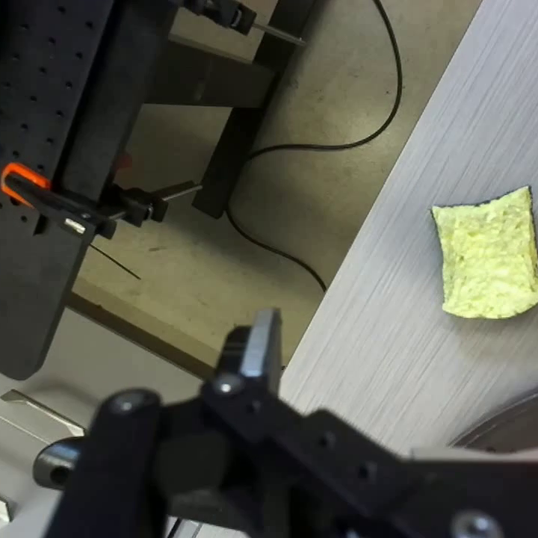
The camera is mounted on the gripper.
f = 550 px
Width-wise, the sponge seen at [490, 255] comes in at 5.0 centimetres.
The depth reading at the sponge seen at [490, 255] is 29.7 centimetres.
